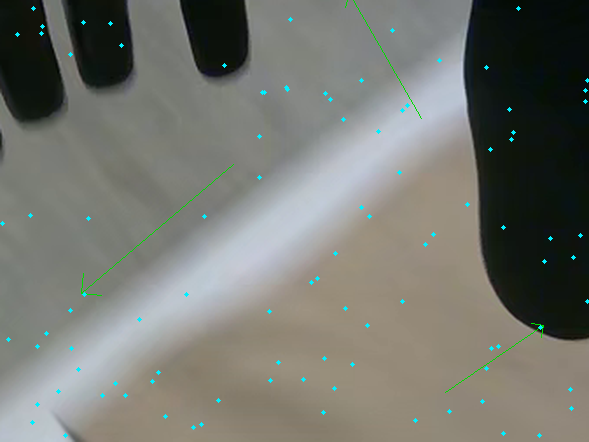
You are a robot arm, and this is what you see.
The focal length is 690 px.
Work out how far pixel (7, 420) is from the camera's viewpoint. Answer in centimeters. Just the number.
55.8
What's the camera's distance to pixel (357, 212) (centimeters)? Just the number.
57.0
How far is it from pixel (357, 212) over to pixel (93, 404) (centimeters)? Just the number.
25.9
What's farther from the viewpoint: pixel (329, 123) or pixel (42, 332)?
pixel (329, 123)
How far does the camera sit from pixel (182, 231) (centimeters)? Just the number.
74.5
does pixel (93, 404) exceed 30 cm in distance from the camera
Yes.
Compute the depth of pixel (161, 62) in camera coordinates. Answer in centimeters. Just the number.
72.2
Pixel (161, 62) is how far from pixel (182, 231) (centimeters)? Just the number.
18.1
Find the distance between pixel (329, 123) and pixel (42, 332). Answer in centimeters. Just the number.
40.9
